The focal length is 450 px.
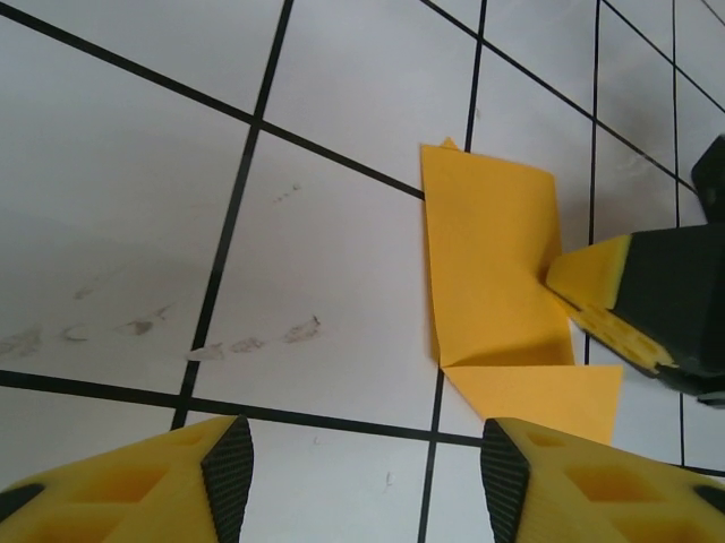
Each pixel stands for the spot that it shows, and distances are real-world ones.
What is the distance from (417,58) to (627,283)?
0.137m

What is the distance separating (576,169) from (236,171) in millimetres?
202

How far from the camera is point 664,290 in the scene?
0.591ft

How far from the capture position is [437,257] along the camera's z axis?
0.198 m

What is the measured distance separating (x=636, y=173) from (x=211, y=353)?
293mm

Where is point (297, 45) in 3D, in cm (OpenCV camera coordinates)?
(-2.5, -9.1, 17.7)

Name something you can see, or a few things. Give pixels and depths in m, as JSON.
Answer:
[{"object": "paper", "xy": [493, 260], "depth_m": 0.216}]

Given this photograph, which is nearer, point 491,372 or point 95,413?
point 95,413

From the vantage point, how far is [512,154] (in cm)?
23.5

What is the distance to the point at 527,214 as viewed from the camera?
233mm

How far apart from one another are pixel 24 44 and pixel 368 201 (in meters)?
0.121

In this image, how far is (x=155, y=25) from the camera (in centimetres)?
15.0

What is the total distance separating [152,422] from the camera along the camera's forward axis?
132 millimetres

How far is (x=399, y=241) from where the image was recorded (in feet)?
0.619

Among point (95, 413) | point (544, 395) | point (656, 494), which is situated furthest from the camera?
point (544, 395)

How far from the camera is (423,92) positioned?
0.208 meters

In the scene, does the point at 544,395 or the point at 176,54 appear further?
the point at 544,395

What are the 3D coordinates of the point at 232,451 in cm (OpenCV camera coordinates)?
(-2.4, 3.4, 8.4)
